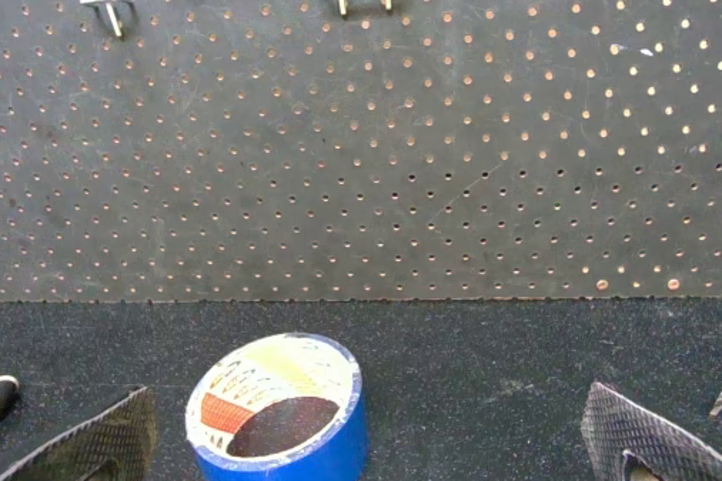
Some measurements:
in the image, relative to the pegboard @ [510, 143], is the tape roll @ [276, 411] left or right?
Left
Picture-wise, does getting the tape roll @ [276, 411] to the pegboard @ [510, 143] require moving it down or up?
Up
